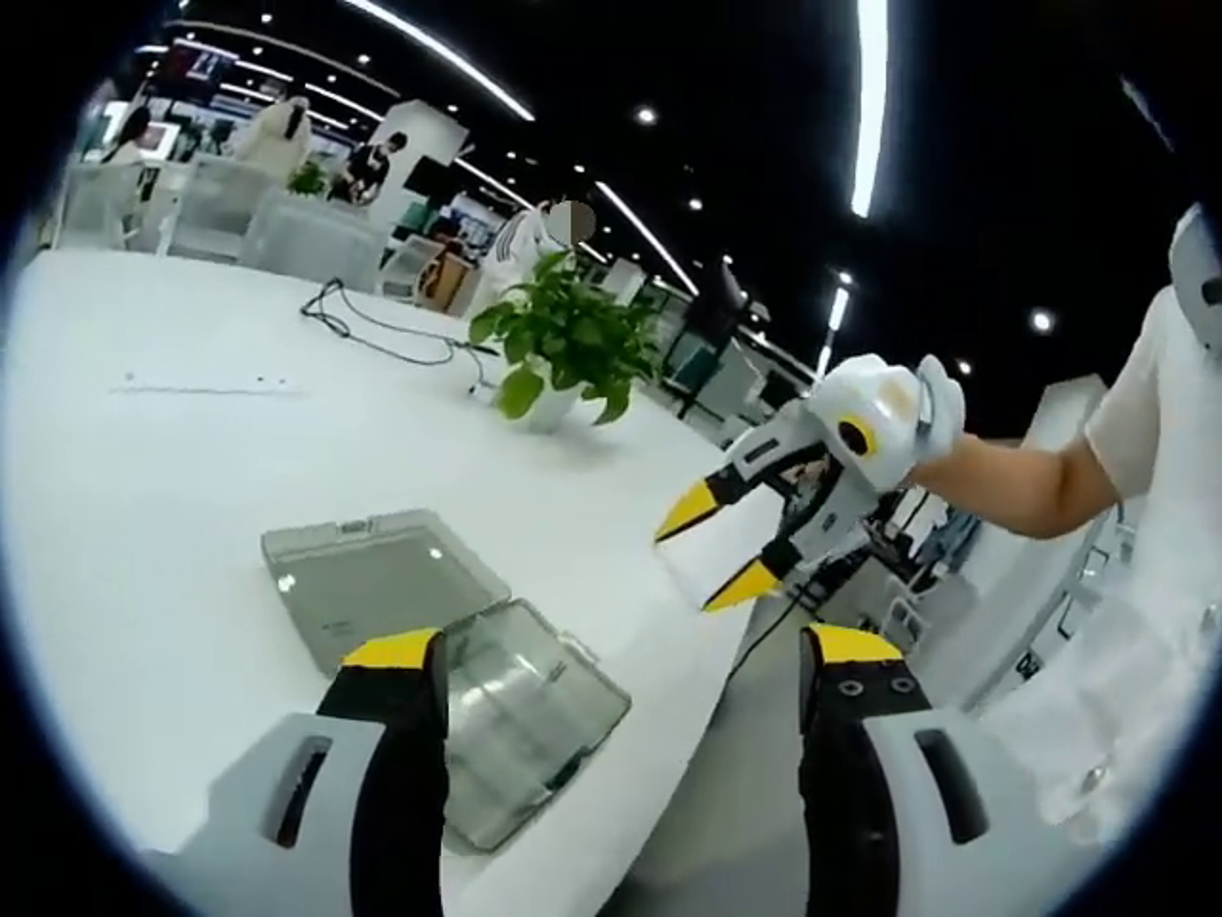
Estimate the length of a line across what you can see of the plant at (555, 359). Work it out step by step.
Real size ≈ 26.7 cm
Edge pixels: (500, 408), (618, 306)
Apparent size = sqrt((618 - 500)^2 + (408 - 306)^2) = 156 px
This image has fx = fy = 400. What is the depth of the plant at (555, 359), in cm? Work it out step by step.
Distance = focal length * real size / apparent size = 400 * 26.7 / 156 = 68.5 cm
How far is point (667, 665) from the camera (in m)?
0.36
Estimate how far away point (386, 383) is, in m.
0.54
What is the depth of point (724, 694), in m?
0.36
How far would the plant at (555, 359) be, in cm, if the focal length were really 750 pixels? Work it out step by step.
Distance = focal length * real size / apparent size = 750 * 26.7 / 156 = 128.4 cm
